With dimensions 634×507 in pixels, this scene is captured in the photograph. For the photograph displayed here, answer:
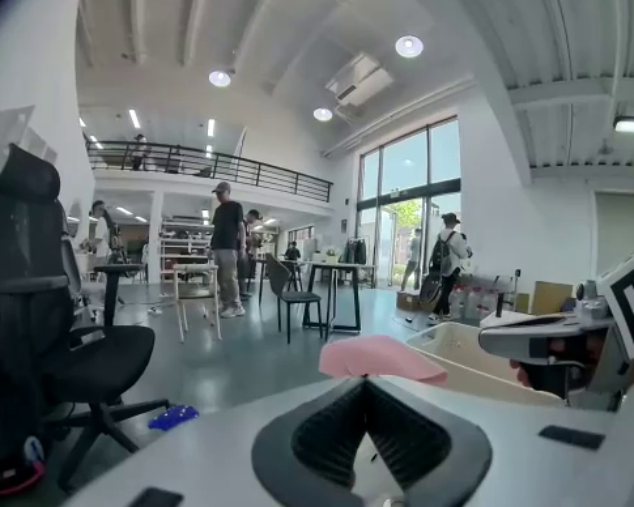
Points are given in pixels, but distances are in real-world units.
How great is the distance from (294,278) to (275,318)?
103.1 centimetres

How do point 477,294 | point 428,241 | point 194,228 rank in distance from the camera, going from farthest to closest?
point 194,228 > point 428,241 > point 477,294

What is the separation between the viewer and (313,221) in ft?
24.012

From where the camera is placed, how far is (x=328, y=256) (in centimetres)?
203.9

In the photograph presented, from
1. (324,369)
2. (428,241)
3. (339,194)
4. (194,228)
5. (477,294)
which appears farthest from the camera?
(339,194)

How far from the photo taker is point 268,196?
19.261 ft

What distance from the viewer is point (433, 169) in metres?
3.909

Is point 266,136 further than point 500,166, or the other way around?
point 266,136

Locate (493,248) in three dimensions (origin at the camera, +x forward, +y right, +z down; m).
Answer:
(2.514, 2.927, -0.152)

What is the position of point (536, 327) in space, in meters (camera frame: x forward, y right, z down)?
(0.101, 0.193, 0.063)

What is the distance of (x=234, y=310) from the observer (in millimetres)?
2501

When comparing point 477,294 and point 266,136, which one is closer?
point 477,294

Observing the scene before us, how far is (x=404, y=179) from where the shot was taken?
4.613m

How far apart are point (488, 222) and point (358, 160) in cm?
440.8

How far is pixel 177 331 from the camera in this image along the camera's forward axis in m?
1.804

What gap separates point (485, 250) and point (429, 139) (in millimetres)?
3057

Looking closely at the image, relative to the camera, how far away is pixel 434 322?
7.452 ft

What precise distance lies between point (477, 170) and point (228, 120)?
6460 millimetres

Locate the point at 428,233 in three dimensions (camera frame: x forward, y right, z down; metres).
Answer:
(4.044, 2.502, -0.512)

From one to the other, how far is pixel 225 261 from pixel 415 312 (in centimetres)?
285.8

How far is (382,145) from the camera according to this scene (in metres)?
5.265

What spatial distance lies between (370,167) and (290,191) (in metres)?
2.583

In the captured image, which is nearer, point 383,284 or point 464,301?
point 464,301
